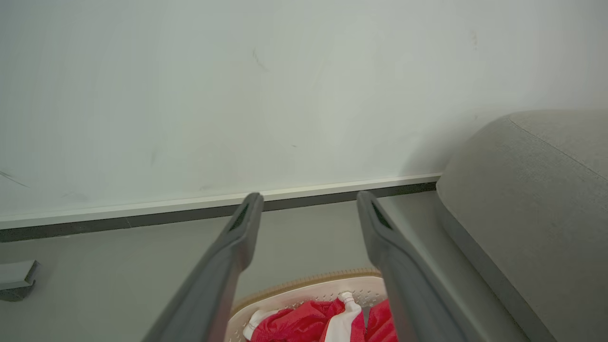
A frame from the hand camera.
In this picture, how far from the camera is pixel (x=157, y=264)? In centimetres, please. 48.5
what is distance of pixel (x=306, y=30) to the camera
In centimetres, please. 37.1
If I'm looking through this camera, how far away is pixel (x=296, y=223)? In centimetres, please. 60.6
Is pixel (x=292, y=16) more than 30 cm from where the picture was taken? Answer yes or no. yes
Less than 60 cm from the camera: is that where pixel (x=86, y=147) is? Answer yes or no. yes
